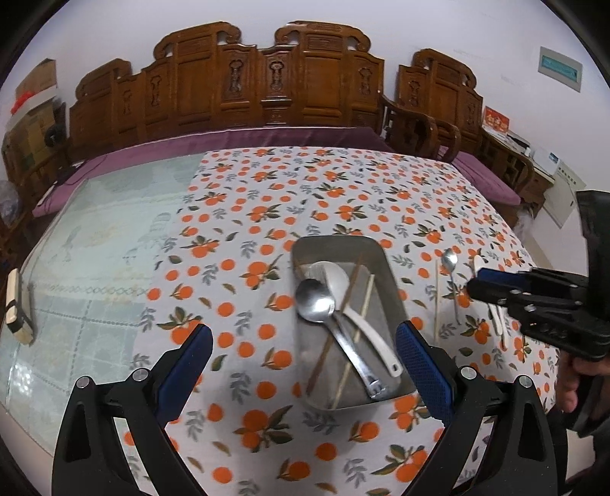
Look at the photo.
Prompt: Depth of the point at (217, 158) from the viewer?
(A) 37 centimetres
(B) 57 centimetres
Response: B

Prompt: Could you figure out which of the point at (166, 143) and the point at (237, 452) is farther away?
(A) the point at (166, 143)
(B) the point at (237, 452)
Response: A

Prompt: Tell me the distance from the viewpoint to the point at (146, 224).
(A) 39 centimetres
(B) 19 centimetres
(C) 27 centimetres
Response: A

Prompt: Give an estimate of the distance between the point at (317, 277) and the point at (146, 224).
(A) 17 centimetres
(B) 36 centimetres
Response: B

